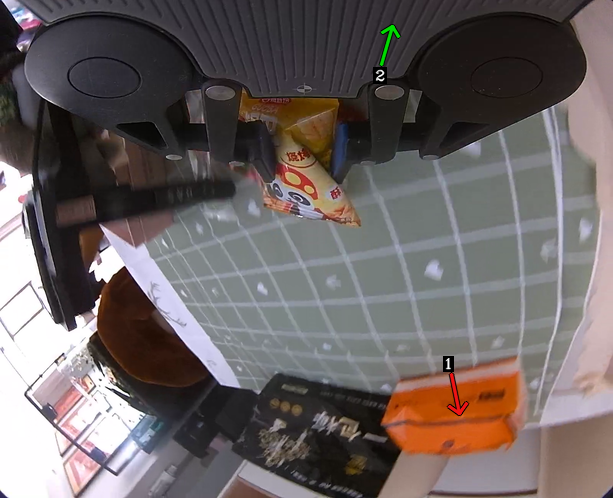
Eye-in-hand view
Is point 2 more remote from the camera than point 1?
No.
